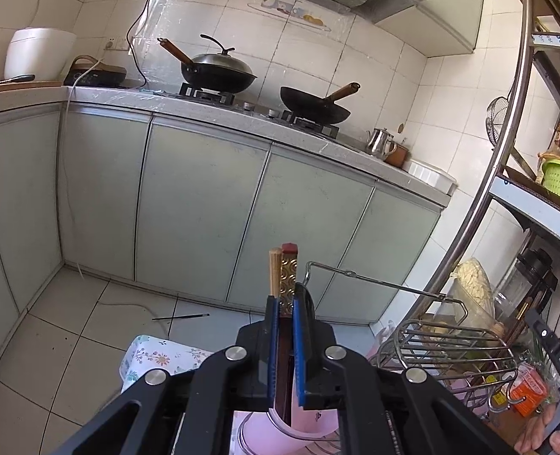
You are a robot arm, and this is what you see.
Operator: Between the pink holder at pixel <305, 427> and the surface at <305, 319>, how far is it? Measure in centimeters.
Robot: 11.4 centimetres.
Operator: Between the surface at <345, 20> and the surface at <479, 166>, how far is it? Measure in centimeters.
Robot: 99.7 centimetres.
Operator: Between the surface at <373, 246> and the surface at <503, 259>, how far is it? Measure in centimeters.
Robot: 52.4 centimetres.
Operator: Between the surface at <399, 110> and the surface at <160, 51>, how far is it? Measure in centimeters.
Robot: 134.4 centimetres.
